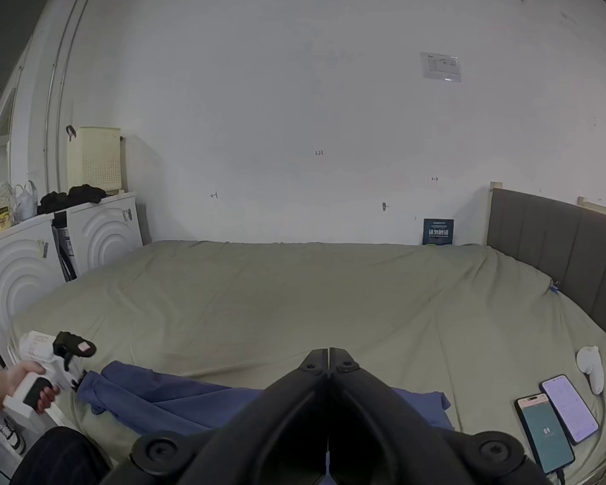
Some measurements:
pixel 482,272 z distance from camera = 70.7cm
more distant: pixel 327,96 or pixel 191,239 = Pixel 191,239
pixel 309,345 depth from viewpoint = 49.4cm
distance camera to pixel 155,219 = 156.2cm
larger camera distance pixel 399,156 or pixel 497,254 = Pixel 399,156
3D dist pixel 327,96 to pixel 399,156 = 49.2cm
